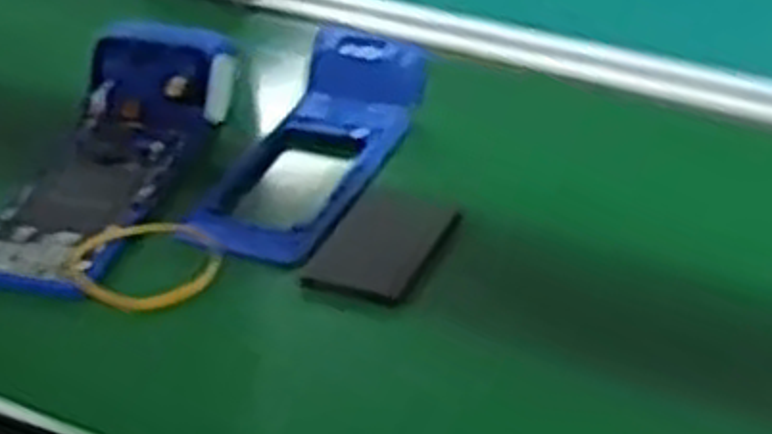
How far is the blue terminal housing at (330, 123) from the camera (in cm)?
82.0
